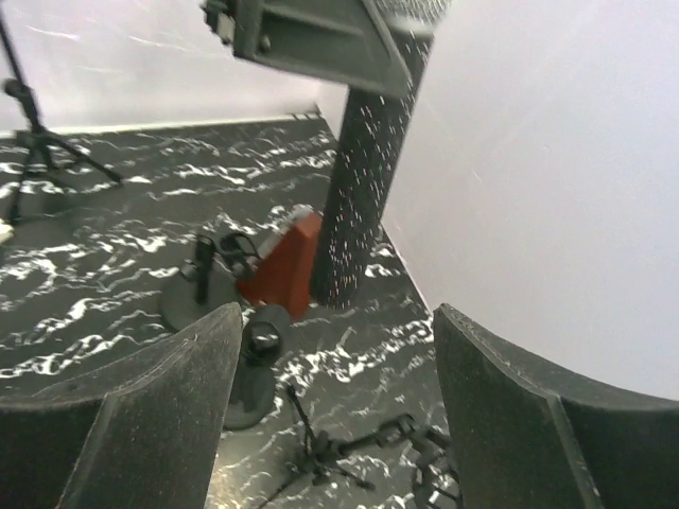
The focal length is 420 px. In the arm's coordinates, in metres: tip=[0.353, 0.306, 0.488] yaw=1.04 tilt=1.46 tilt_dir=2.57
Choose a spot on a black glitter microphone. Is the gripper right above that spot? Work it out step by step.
Black glitter microphone: pixel (376, 124)
Spot straight below the gripper: (212, 470)
Error right in the picture ~ 0.025 m
Error up in the picture ~ 0.124 m
Picture right, in the arm's axes = (cos(yaw), sin(yaw)) = (cos(1.04), sin(1.04)) = (0.506, 0.862)
Picture up, in the arm's axes = (-sin(yaw), cos(yaw)) = (-0.862, 0.506)
Move = error right * picture right + error up * picture up = 0.025 * (0.506, 0.862) + 0.124 * (-0.862, 0.506) = (-0.094, 0.084) m
Goal = tip + move = (0.353, 0.306) + (-0.094, 0.084) = (0.259, 0.390) m
Distance to move = sqrt((-0.094)**2 + 0.084**2) = 0.126 m
Lined up (within 0.02 m)? 0.126 >= 0.02, so no
